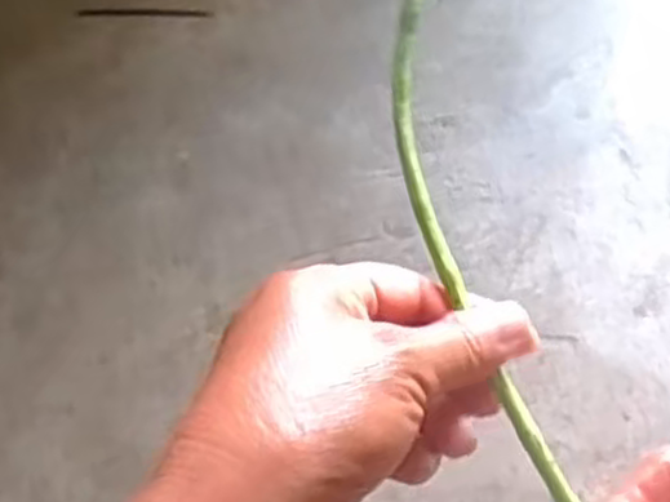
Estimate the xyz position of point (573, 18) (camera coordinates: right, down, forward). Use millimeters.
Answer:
(243, -237, 991)

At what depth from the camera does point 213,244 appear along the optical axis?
0.926m

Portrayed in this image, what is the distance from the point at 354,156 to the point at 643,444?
1.273 ft

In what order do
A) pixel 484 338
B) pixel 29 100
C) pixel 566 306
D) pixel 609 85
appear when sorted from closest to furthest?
1. pixel 484 338
2. pixel 566 306
3. pixel 609 85
4. pixel 29 100

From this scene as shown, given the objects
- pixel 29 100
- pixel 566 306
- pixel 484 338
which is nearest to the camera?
pixel 484 338

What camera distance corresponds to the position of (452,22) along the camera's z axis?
0.995 metres

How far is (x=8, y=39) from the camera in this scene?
110.6cm

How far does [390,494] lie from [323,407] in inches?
20.84

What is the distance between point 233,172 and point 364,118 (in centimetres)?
13.7

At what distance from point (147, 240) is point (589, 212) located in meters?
0.401

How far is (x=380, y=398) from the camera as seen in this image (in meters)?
0.257

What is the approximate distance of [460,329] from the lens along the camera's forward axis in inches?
11.63

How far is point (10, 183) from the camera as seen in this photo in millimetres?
975

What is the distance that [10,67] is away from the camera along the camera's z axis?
1.075 m

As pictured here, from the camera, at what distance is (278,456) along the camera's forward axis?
237 millimetres

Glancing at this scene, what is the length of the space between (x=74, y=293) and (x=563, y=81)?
0.493m

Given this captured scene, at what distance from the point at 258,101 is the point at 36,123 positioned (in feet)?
0.706

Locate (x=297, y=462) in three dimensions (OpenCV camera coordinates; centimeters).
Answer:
(-0.9, 5.0, 23.9)

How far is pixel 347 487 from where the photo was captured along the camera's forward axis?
9.81 inches

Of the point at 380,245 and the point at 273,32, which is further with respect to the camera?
the point at 273,32

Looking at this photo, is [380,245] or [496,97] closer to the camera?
[380,245]

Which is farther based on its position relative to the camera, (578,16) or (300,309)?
(578,16)

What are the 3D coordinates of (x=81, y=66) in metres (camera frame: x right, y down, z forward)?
(-0.257, -0.190, 1.068)
